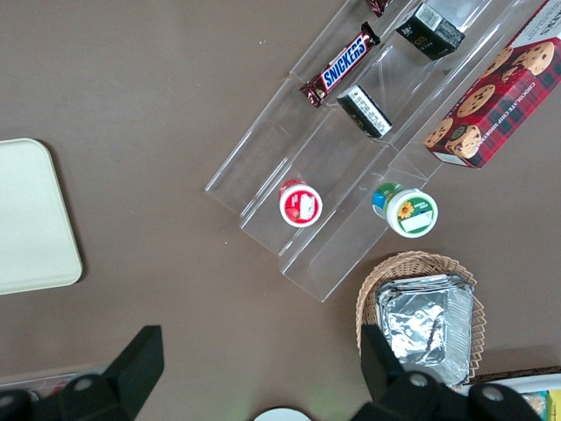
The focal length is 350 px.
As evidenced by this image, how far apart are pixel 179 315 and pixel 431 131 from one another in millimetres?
527

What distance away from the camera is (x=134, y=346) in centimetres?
12.0

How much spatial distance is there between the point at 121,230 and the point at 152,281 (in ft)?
0.354

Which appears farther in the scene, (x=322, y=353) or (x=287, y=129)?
(x=322, y=353)

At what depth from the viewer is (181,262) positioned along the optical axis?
2.052ft

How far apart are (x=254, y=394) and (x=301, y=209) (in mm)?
475

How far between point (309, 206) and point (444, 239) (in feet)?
1.208

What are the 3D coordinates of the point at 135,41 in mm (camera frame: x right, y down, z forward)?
(-232, -257, 540)

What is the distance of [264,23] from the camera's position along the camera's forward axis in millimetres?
544

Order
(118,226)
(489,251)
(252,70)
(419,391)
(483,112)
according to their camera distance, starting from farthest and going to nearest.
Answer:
1. (489,251)
2. (118,226)
3. (252,70)
4. (483,112)
5. (419,391)

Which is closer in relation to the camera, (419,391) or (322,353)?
(419,391)

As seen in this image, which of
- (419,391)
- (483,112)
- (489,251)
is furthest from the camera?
(489,251)

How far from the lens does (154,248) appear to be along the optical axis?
0.617m

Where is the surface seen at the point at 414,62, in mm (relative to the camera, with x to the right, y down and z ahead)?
(206, -234, 563)

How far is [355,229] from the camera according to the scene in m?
0.560

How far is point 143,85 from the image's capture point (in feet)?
1.820

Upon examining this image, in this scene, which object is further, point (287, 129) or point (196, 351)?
point (196, 351)

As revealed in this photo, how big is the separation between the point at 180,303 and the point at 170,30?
0.463m

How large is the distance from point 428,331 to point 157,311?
49.0 centimetres

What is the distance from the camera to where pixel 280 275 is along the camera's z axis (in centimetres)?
64.2

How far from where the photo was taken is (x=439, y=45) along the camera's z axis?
42.7 cm

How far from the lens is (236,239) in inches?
24.44

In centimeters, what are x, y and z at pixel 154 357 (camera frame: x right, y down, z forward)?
(-4.8, 5.5, 12.9)
